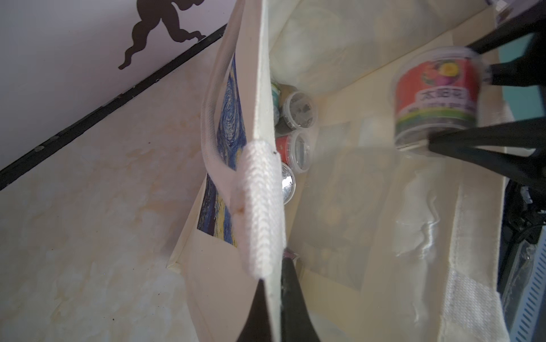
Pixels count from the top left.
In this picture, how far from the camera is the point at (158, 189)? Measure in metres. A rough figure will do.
0.34 m
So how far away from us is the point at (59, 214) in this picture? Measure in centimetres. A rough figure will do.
31 cm
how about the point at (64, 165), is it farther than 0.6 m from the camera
No
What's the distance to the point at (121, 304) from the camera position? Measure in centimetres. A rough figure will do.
29 cm
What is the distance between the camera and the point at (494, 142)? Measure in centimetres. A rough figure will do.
13 cm
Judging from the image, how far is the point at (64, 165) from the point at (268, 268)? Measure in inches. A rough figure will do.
18 in
